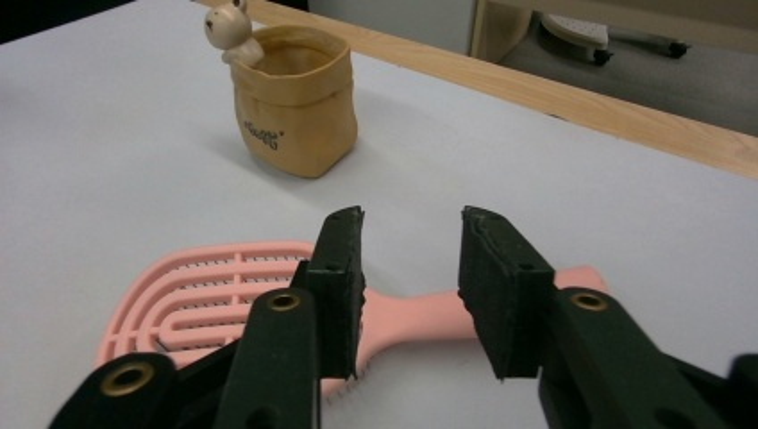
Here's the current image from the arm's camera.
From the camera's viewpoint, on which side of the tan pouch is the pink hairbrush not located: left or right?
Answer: Right
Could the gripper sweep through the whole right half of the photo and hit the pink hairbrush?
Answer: No
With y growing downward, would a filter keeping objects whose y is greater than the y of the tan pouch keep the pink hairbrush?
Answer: Yes
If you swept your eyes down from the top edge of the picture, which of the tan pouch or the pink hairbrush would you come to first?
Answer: The tan pouch
